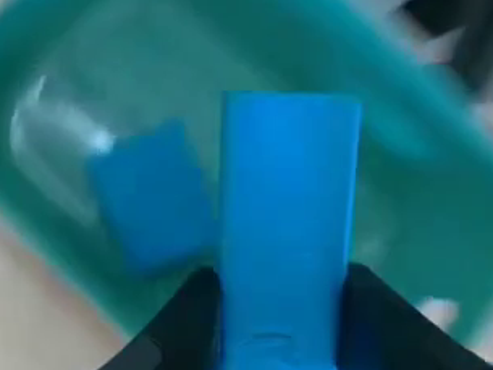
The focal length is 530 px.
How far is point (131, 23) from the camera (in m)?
0.182
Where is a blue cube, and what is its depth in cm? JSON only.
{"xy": [154, 197], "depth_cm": 15.8}
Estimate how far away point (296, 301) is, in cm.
9.4
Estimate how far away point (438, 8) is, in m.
0.213
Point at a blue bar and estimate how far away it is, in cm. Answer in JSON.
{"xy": [290, 201], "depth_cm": 9.3}
